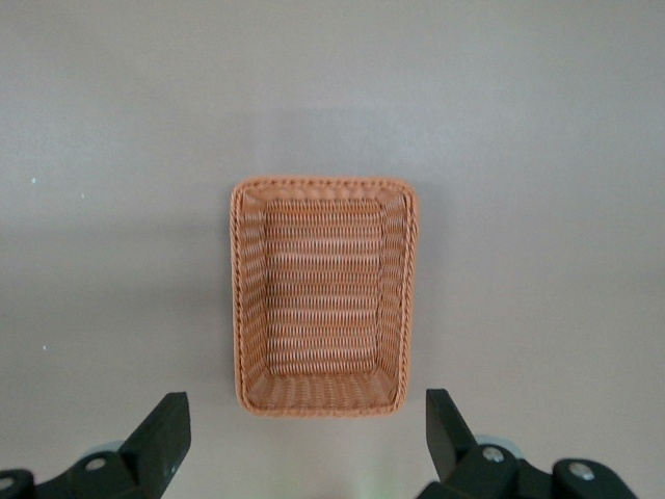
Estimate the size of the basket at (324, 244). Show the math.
Actual size ≈ 33.0 cm
Opposite edges: (324, 178), (324, 415)
Apparent size = 415 − 178 = 237 px
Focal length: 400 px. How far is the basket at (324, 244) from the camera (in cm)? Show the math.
Distance from the camera = focal length × actual size ÷ apparent size = 400 × 33.0 ÷ 237 = 55.7 cm
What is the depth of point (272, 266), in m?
0.592
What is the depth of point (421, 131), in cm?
56.1
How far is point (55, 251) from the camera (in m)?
0.585
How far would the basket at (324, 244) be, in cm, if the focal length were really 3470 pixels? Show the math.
Distance from the camera = focal length × actual size ÷ apparent size = 3470 × 33.0 ÷ 237 = 483.2 cm
